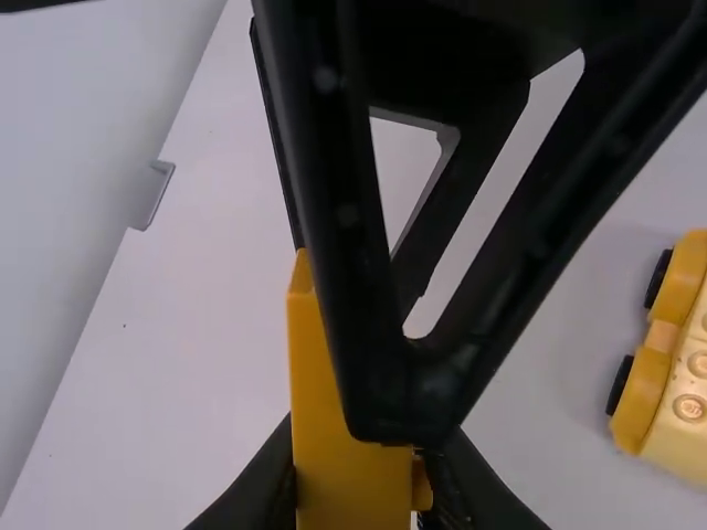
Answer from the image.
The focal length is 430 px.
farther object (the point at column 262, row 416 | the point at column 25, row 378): the point at column 25, row 378
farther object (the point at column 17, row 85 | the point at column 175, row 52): the point at column 175, row 52
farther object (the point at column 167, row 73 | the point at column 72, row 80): the point at column 167, row 73
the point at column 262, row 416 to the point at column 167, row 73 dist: 33.4 centimetres
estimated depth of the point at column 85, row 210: 37.6 centimetres
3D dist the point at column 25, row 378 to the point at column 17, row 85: 23.9 centimetres
